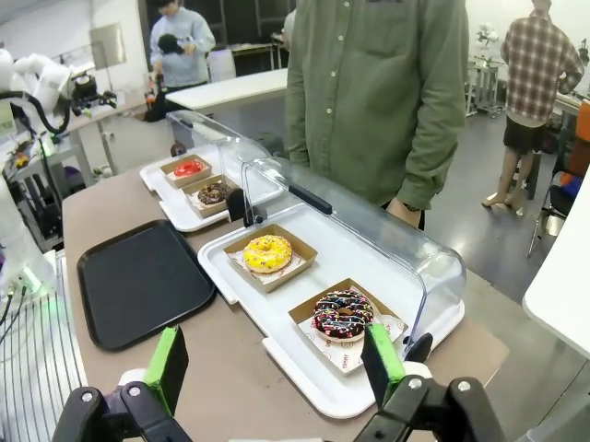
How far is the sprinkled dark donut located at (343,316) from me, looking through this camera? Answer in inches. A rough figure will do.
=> The camera is 20 in from the sprinkled dark donut located at (343,316).
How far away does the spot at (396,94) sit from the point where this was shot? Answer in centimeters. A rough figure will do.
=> That's 58 cm.
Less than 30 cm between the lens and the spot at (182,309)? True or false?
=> False
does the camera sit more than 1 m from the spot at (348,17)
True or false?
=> False
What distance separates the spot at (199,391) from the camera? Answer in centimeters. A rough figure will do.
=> 48 cm, roughly.
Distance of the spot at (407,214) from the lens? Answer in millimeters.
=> That's 677 mm.
